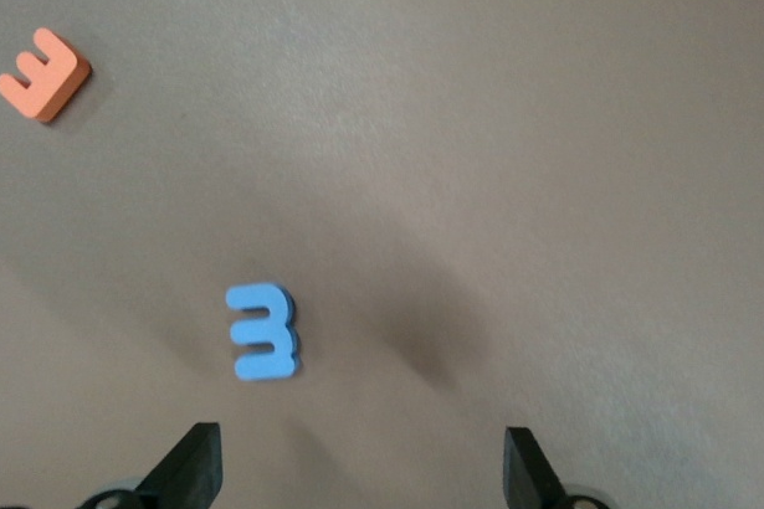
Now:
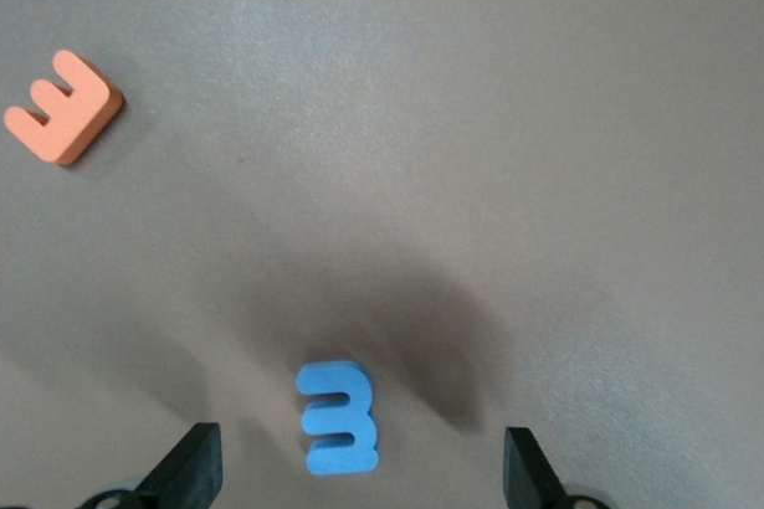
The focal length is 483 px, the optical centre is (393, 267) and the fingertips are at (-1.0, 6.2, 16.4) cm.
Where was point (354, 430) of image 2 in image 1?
[274, 340]
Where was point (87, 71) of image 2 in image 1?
[60, 44]
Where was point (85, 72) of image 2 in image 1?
[58, 45]
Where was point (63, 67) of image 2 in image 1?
[42, 42]
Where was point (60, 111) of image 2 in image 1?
[39, 76]
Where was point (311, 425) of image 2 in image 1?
[238, 335]
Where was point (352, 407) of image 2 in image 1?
[272, 320]
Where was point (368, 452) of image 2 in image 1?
[285, 359]
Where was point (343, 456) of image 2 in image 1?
[265, 363]
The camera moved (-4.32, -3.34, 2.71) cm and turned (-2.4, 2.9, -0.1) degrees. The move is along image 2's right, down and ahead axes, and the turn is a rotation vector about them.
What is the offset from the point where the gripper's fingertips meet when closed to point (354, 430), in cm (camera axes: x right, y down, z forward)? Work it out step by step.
In image 1: (274, 340)
Lens distortion: small
Corrected for the turn = (274, 340) rotated by (2.4, -2.9, 0.1) degrees = (248, 320)
Shift in y = 320 - 430 = -110 px
Pixels from centre = 320 - 267 = 53 px
Depth = (focal length * move down - pixels from centre * move ahead) / shift = (483 * (-3.34) - 53 * 2.71) / (-110) = (-1613.22 - 143.63) / (-110) = -1756.85 / (-110) = 16.0 cm
Right of the camera = (x - centre x) * depth / focal length = (354 - 393) * 16.0 / 483 = -1.3 cm
Down from the camera = (y - centre y) * depth / focal length = (430 - 267) * 16.0 / 483 = 5.4 cm
From the fingertips = (right, down, depth) - fingertips = (-1.3, 5.4, 16.0) - (-1.0, 6.2, 16.4) = (-0.3, -0.8, -0.4) cm
Is that point where the fingertips would close? yes
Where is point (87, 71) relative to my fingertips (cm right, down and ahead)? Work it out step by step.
In image 1: (60, 44)
Lens distortion: small
Corrected for the turn = (60, 44) rotated by (2.4, -2.9, 0.1) degrees = (15, 9)
Shift in x = 15 - 87 = -72 px
Pixels from centre = 15 - 393 = -378 px
Depth = (focal length * move right - pixels from centre * move ahead) / shift = (483 * (-4.32) - (-378) * 2.71) / (-72) = (-2086.56 - (-1024.38)) / (-72) = -1062.18 / (-72) = 14.8 cm
Right of the camera ≈ -9.5 cm
Down from the camera ≈ -6.1 cm
From the fingertips = (right, down, depth) - fingertips = (-9.5, -6.1, 14.8) - (-1.0, 6.2, 16.4) = (-8.5, -12.3, -1.6) cm
Is that point where the fingertips would close? no
